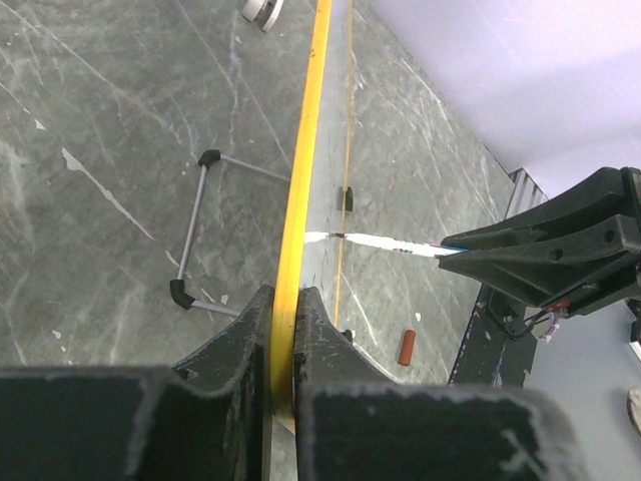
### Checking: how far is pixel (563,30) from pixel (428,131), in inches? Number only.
10.4

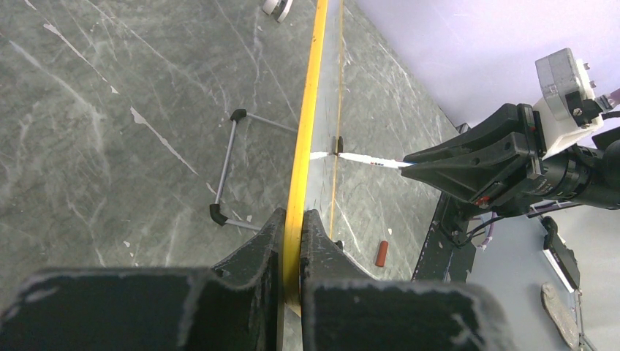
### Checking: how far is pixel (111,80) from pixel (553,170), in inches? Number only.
17.6

